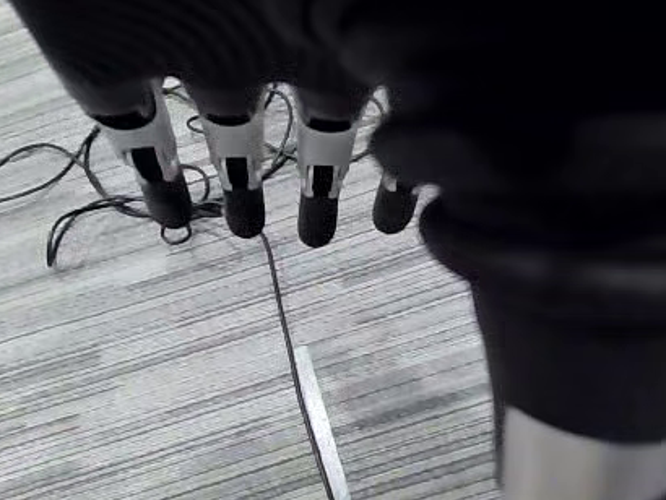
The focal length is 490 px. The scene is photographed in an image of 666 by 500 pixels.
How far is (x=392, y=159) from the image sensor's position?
8.0cm

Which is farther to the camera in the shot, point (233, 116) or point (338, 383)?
point (338, 383)

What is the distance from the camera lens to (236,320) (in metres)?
0.609

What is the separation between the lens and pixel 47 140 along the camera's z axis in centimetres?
82.8

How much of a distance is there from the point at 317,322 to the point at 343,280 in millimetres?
66

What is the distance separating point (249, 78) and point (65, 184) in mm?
810

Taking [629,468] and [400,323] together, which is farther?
[400,323]

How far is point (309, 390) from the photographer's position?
54.7 cm

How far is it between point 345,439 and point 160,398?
0.749 ft

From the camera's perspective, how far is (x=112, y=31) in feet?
0.220

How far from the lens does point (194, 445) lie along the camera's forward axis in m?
0.527

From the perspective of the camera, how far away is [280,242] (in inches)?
26.31

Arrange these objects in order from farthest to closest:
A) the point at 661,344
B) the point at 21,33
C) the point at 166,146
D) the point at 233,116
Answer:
the point at 21,33
the point at 166,146
the point at 233,116
the point at 661,344

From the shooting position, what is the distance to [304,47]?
6.8cm

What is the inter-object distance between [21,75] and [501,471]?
1084 mm

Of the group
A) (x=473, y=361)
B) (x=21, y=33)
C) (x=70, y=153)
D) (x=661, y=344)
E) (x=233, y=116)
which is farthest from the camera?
(x=21, y=33)

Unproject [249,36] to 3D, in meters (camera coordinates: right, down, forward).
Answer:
(-0.011, -0.027, 0.066)

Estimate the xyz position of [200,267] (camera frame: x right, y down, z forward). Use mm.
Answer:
(-180, 24, 661)

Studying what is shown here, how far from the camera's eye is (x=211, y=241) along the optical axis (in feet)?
2.241

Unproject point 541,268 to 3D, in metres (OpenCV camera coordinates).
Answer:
(0.029, 0.003, 0.069)

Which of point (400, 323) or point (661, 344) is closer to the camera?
point (661, 344)

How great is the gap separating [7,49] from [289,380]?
88.1cm

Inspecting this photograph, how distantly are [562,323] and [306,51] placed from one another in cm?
5.2
